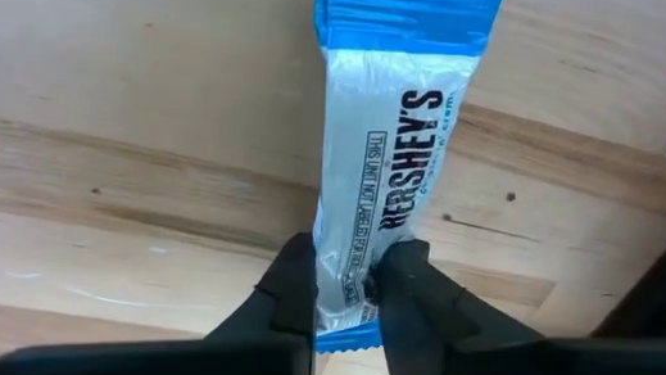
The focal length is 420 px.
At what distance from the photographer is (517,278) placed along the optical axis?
0.341ft

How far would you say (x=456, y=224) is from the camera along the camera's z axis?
9.3 centimetres

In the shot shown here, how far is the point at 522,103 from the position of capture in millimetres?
81

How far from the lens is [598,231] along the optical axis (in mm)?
100

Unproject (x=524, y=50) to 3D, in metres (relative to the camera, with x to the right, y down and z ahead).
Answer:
(0.034, -0.024, 0.075)

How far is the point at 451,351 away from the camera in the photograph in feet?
0.191

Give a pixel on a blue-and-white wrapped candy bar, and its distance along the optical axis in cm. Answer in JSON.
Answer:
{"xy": [388, 153], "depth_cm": 7.8}

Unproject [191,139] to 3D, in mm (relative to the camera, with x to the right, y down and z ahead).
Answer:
(-27, -9, 80)

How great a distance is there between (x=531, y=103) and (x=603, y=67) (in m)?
0.014

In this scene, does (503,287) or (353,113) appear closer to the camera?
(353,113)

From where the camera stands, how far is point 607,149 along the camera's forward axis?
0.290ft

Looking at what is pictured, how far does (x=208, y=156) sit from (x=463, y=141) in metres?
0.051

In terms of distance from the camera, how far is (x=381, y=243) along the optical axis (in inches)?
3.52

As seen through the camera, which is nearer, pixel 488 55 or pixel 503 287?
pixel 488 55

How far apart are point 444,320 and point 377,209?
0.027 metres

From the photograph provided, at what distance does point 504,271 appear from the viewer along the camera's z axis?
4.03 inches
